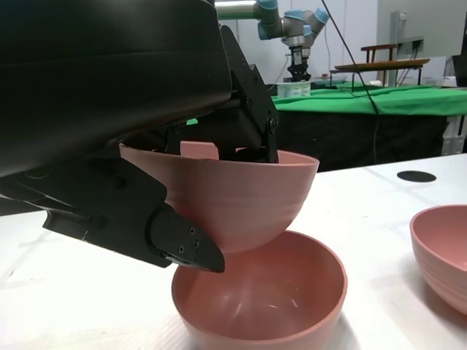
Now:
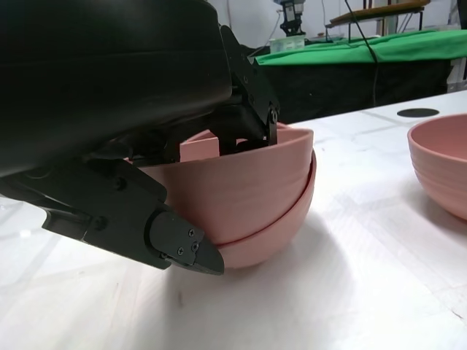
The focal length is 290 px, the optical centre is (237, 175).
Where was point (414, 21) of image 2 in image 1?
[413, 73]
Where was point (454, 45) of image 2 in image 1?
[450, 104]
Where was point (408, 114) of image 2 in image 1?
[408, 176]
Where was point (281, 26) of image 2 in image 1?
[288, 69]
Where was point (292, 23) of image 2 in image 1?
[299, 67]
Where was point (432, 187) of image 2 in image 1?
[431, 279]
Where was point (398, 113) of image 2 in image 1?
[397, 174]
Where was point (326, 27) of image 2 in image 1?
[331, 72]
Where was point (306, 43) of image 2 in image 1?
[312, 87]
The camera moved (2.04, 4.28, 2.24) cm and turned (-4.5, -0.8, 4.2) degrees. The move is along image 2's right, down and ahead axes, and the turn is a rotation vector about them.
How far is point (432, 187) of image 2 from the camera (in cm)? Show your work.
Same point in image 1: (431, 279)
Lens distortion: small
With the camera's turn undone = (431, 279) rotated by (4.5, 0.8, -4.2) degrees = (439, 241)
Shift in y = 241 - 187 = 54 px
Pixels from centre = 241 - 175 = 66 px
Depth = (focal length · move down - pixels from centre · move ahead) / shift = (290 · 4.28 - 66 · 2.24) / 54 = (1241.2 - 147.84) / 54 = 1093.36 / 54 = 20.2 cm
